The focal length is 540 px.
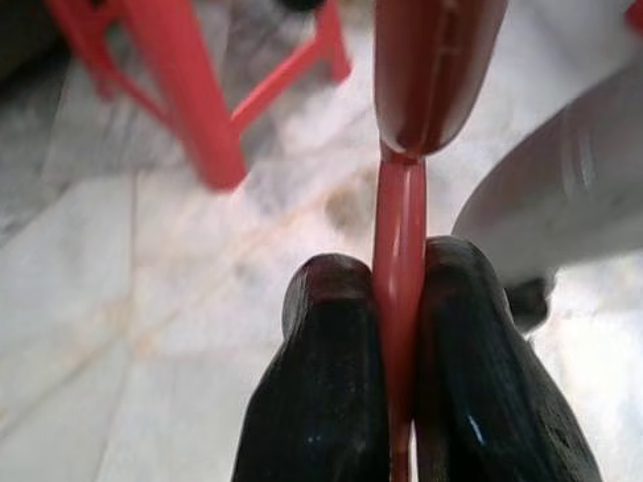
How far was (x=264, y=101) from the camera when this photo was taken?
80.0cm

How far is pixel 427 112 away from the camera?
0.07 meters

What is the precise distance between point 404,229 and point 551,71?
997 millimetres

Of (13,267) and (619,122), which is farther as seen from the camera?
(13,267)

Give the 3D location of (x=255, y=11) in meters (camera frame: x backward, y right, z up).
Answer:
(-1.038, -0.127, 0.444)

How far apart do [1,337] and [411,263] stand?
91.0 cm

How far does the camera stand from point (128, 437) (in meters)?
0.73

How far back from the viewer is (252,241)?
0.84 meters

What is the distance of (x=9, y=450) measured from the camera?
0.75 metres

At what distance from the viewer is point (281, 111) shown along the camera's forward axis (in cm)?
95.6

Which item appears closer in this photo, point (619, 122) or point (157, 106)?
point (619, 122)

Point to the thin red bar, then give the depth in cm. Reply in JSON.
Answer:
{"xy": [399, 213], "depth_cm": 8.2}

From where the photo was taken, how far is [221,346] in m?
0.77

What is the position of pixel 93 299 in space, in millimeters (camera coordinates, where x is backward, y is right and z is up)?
(-833, -349, -89)

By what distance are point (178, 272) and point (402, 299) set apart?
2.582 ft

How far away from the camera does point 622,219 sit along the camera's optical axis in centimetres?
24.1

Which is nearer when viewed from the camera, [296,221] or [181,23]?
[181,23]

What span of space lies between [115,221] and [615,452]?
2.609 ft
